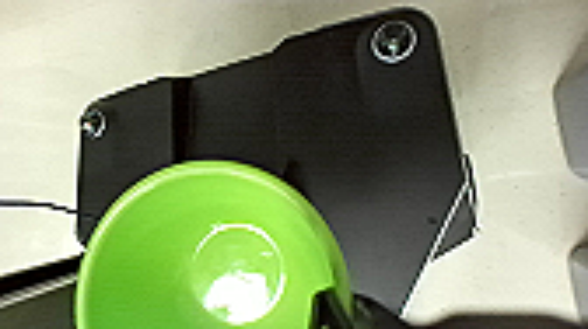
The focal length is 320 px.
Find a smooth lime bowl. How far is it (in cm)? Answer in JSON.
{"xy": [211, 257], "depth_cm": 18.3}
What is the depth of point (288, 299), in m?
0.175
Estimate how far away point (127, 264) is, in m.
0.162
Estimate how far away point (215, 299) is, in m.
0.178
